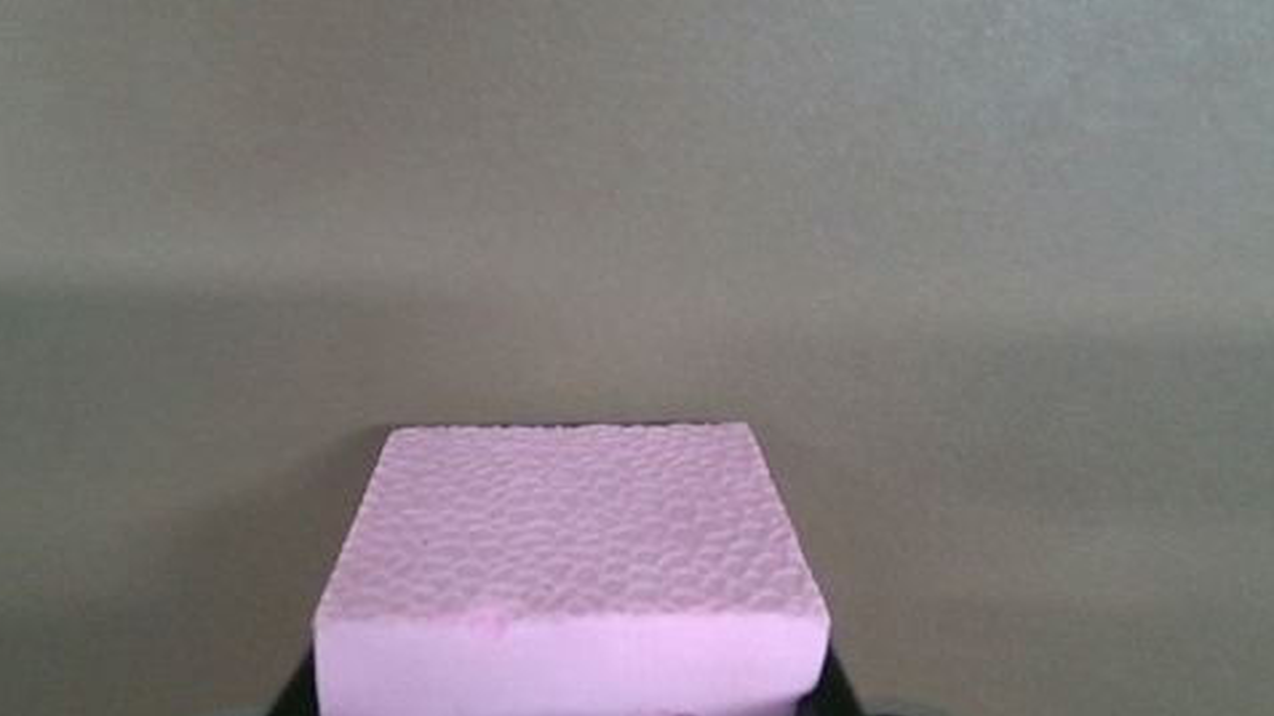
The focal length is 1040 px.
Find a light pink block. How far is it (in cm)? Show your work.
Position in the image: (572, 626)
Opposite edges: (316, 659), (823, 659)
Size in pixels = 823 - 316 = 507 px
Real size: about 5.9 cm
Distance from the camera = focal length * real size / size in pixels = 1040 * 5.9 / 507 = 12.1 cm
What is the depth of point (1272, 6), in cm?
18.0
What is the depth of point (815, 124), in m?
0.178
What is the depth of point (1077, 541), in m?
0.188
